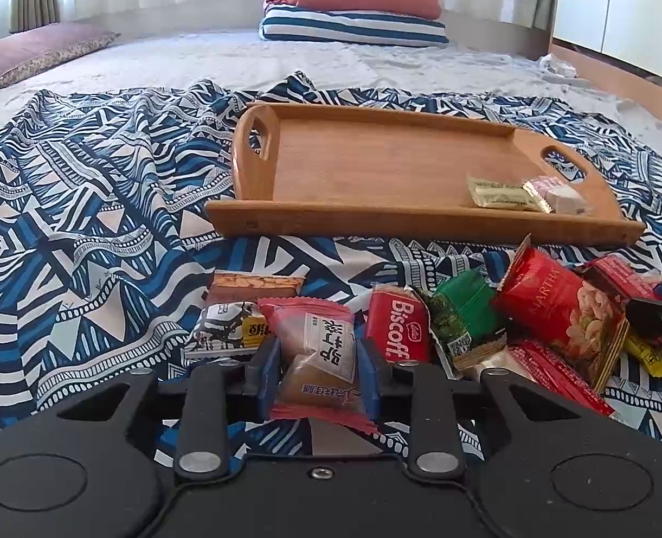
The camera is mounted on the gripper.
Input: Distance of the mauve pillow seen at x=26, y=57 from the lens?
Output: Approximately 88.1 centimetres
Input: Any idea how far the point seen at x=560, y=196 is from the blue-and-white bedspread seen at x=53, y=231?
Output: Approximately 41.4 centimetres
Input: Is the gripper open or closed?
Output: It is partly closed around a packet.
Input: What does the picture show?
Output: It shows a gripper holding a snack packet in front of a wooden tray on a bed, with more packaged snacks around it.
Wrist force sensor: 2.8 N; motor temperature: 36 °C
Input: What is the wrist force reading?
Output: 2.8 N
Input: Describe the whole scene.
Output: A gripper holds a pink-edged snack packet over a bed covered with a blue, black and white patterned cloth. Other colorful snack packets lie on either side of it, and a wooden tray with a couple of small packets sits behind them. Pillows or folded bedding can be seen at the back.
